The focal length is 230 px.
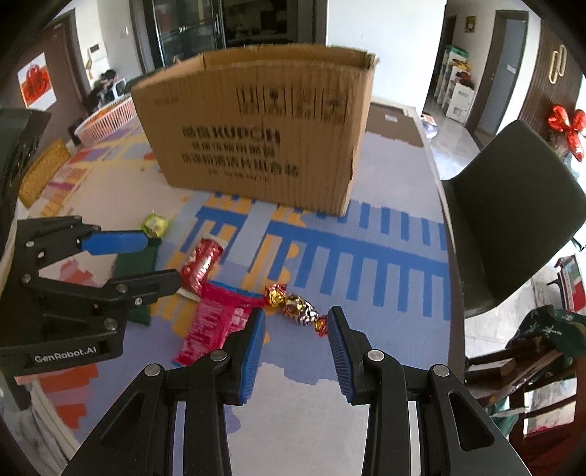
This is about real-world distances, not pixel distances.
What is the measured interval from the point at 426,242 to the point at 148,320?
0.941 feet

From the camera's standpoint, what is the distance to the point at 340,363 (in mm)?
79

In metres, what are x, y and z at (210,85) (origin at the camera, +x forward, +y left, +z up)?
(0.130, 0.067, 0.129)

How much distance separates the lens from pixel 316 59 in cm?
19.6

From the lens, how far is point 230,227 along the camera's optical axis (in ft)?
0.741

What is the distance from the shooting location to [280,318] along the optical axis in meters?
0.176

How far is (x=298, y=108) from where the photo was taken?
0.447ft

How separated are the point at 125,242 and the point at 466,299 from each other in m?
0.604

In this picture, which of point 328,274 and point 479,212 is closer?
point 328,274

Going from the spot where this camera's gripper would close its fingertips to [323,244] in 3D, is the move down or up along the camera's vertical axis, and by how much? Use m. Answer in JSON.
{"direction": "up", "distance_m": 0.044}

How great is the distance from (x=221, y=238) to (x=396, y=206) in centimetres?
19.7

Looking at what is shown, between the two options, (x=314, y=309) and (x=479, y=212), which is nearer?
(x=314, y=309)

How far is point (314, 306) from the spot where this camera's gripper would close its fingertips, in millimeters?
53

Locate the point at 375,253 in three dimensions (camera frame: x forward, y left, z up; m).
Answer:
(0.207, -0.075, -0.002)

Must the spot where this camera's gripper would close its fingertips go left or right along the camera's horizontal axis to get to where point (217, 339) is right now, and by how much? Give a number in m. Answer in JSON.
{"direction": "left", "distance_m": 0.059}

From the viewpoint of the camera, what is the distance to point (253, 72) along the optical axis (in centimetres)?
11.7

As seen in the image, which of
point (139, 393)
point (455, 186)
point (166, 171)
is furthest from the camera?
point (455, 186)

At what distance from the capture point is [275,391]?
0.144 m

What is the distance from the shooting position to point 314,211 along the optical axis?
0.235 m

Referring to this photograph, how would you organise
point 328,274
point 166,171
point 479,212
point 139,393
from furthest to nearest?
point 479,212, point 166,171, point 328,274, point 139,393

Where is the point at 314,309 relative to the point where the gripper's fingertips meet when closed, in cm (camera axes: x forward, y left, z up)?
(4.9, -1.4, -1.0)

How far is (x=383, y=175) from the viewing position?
10.67 inches

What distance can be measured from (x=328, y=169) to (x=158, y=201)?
22.2 cm

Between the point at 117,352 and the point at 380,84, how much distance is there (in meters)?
1.430

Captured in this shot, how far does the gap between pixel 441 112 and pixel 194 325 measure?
3.818 m

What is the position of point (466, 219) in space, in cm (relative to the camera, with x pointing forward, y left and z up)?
(53.4, -51.3, 10.0)

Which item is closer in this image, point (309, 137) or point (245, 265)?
point (309, 137)
